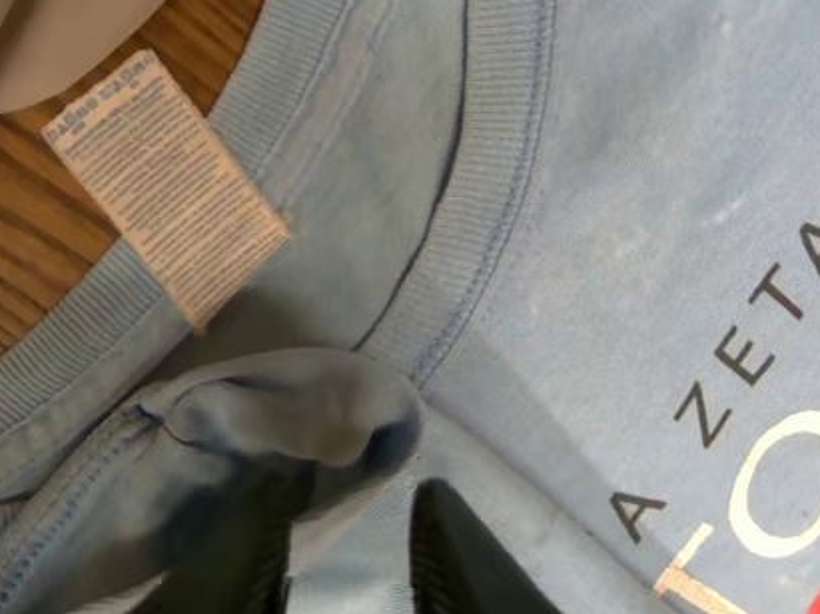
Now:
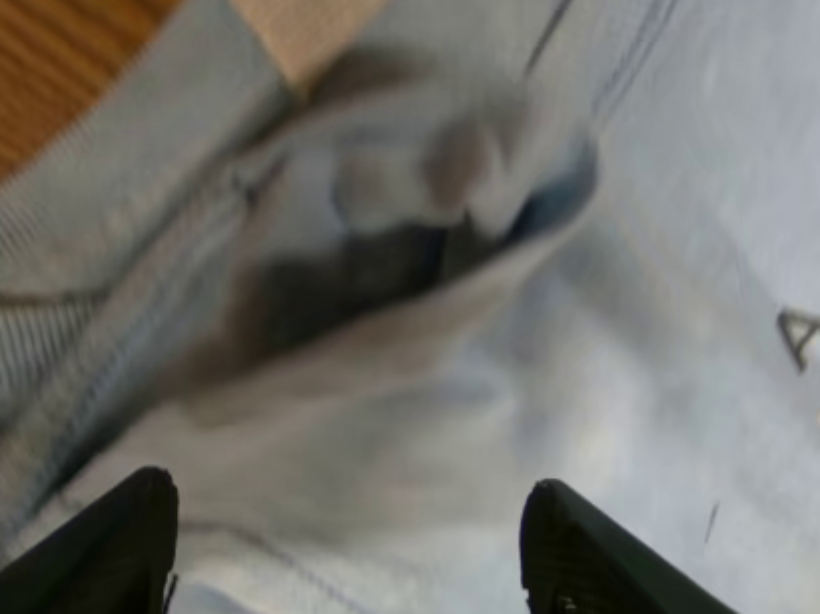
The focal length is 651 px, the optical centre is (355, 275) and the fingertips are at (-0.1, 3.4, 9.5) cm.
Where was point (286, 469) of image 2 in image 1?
out of view
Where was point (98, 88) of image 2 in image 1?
[26, 324]
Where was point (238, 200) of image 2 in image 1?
[145, 417]
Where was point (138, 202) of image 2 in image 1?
[58, 418]
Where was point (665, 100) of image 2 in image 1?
[499, 327]
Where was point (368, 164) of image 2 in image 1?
[244, 407]
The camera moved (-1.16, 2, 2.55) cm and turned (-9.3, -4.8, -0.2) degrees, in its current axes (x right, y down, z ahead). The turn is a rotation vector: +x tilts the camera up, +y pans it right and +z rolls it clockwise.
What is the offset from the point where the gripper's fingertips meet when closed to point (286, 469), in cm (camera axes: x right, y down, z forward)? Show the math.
In image 1: out of view, so can't triangulate
Estimated depth ~ 13.5 cm
Right of the camera = (x - centre x) * depth / focal length = (286 - 355) * 13.5 / 651 = -1.4 cm
Down from the camera = (y - centre y) * depth / focal length = (469 - 275) * 13.5 / 651 = 4.0 cm
From the fingertips = (right, down, depth) - fingertips = (-1.4, 4.0, 13.5) - (-0.1, 3.4, 9.5) = (-1.3, 0.6, 4.0) cm
Is that point where the fingertips would close? no
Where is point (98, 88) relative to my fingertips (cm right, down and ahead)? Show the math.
In image 1: (26, 324)
Lens distortion: small
Without the rotation = (26, 324) rotated by (9.3, 4.8, 0.2) degrees = (92, 217)
Shift in y = 217 - 88 = 129 px
Pixels from centre = 217 - 275 = -58 px
Depth = (focal length * move down - pixels from centre * move ahead) / shift = (651 * 2 - (-58) * 2.55) / 129 = (1302 - (-147.9)) / 129 = 1449.9 / 129 = 11.2 cm
Right of the camera = (x - centre x) * depth / focal length = (98 - 355) * 11.2 / 651 = -4.4 cm
Down from the camera = (y - centre y) * depth / focal length = (88 - 275) * 11.2 / 651 = -3.2 cm
From the fingertips = (right, down, depth) - fingertips = (-4.4, -3.2, 11.2) - (-0.1, 3.4, 9.5) = (-4.3, -6.6, 1.7) cm
Is that point where the fingertips would close? no
